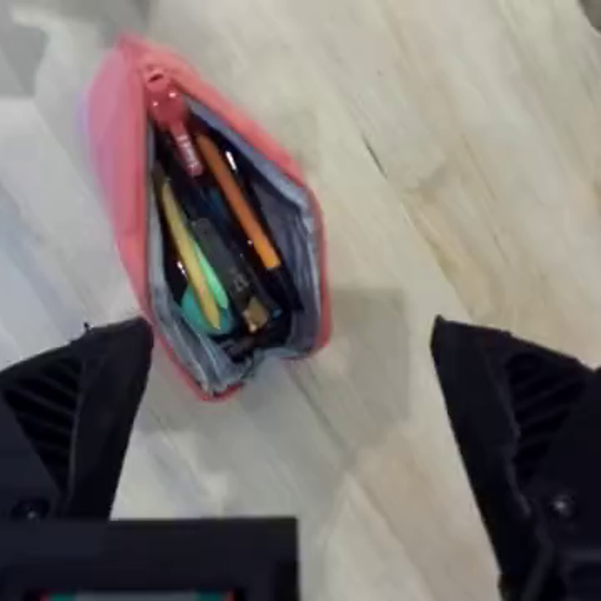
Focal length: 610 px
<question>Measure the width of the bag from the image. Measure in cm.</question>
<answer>About 10.6 centimeters.</answer>
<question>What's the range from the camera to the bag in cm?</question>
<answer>Close to 32.4 centimeters.</answer>
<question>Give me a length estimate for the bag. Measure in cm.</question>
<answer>About 20.7 centimeters.</answer>
